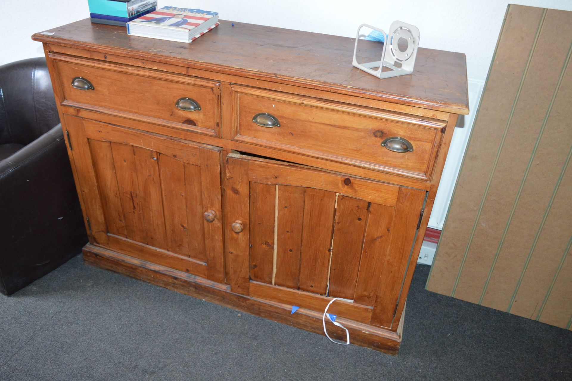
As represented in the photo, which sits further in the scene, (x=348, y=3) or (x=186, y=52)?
(x=348, y=3)

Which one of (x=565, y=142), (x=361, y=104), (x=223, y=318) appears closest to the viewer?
(x=361, y=104)

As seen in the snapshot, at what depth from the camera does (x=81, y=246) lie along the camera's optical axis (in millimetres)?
1910

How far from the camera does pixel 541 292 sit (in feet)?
5.45

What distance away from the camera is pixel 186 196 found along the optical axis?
1526 millimetres

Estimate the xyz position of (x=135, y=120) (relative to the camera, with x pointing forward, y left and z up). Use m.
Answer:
(1.42, 0.48, 0.22)

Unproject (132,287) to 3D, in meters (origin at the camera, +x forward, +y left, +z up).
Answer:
(1.77, 0.61, -0.39)

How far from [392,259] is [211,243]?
63 centimetres

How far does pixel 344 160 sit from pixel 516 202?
717mm

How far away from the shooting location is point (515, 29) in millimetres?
1336

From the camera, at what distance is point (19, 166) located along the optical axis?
1.53 meters

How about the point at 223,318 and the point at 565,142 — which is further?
the point at 223,318

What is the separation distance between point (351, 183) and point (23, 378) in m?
1.21

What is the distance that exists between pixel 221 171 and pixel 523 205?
1045mm

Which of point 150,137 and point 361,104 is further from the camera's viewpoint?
point 150,137

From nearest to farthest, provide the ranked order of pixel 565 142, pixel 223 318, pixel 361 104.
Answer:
pixel 361 104, pixel 565 142, pixel 223 318

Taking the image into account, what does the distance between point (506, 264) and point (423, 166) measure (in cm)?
74

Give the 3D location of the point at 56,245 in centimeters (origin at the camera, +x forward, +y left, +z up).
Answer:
(178, 92, -22)

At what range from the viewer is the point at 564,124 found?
1392mm

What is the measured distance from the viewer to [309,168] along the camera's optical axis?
1307 millimetres

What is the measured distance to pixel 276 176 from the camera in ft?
4.42

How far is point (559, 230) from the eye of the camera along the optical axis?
1537mm

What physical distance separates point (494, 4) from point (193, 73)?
0.98 metres
